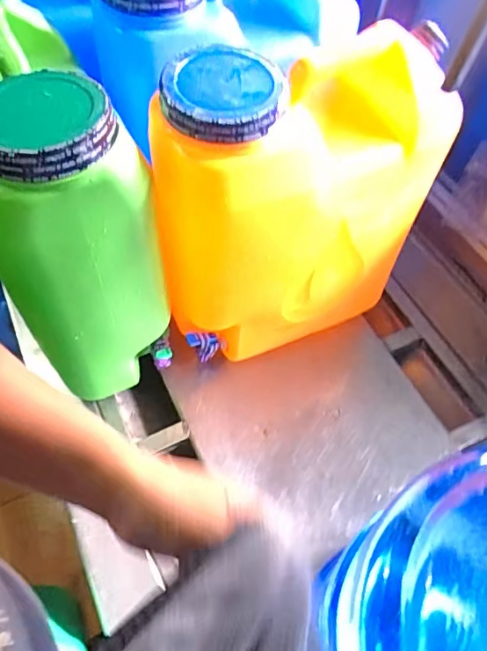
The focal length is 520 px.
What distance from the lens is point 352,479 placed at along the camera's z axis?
2.338 ft

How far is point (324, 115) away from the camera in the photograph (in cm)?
58.3

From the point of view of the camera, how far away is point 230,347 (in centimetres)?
76.2

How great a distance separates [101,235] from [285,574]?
338mm

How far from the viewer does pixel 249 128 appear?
0.467 m

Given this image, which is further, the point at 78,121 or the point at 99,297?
the point at 99,297

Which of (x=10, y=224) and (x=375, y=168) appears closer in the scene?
(x=10, y=224)

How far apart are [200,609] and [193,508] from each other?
67 millimetres

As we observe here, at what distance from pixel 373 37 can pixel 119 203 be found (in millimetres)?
342

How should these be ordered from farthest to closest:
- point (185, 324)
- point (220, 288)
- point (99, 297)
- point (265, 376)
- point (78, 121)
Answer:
point (265, 376) → point (185, 324) → point (220, 288) → point (99, 297) → point (78, 121)

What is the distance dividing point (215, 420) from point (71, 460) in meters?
0.429

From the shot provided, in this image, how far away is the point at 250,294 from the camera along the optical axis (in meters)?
0.642

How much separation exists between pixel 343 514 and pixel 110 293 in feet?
1.377

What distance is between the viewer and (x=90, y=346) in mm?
598

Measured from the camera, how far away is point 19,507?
49.60 inches

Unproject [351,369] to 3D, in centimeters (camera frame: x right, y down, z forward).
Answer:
(16.6, 6.8, 80.8)

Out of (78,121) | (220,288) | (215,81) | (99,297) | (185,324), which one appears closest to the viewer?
(78,121)

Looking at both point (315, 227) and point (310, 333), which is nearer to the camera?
point (315, 227)

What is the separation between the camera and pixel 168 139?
488 millimetres

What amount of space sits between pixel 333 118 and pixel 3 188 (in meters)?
0.361

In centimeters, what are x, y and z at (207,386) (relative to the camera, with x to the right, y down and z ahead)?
(-5.7, 9.4, 79.3)

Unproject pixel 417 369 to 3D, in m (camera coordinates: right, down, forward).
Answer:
(0.289, 0.072, 0.869)

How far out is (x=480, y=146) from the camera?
828 millimetres
